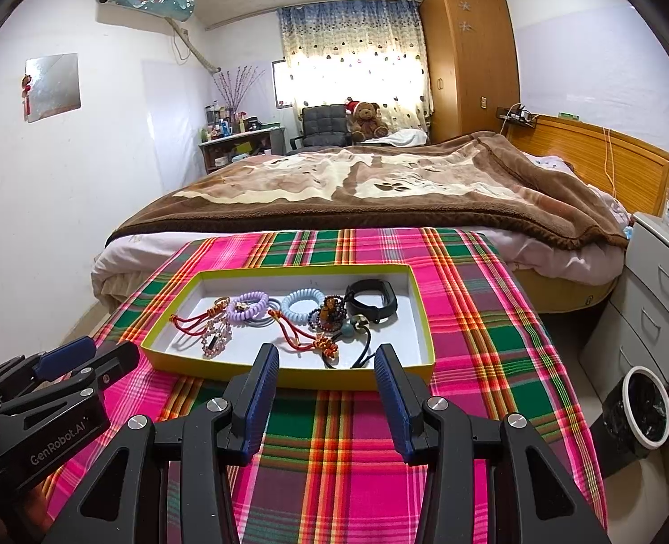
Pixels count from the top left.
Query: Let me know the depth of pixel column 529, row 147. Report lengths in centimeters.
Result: approximately 133.9 cm
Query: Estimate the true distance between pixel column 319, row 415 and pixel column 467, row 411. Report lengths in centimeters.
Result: approximately 12.1 cm
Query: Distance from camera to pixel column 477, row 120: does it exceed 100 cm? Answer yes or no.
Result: yes
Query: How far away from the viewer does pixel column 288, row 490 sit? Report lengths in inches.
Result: approximately 5.6 in
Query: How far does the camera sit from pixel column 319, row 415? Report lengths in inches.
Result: approximately 7.7 in
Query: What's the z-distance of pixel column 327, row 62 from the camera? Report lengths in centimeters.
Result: approximately 208.5 cm
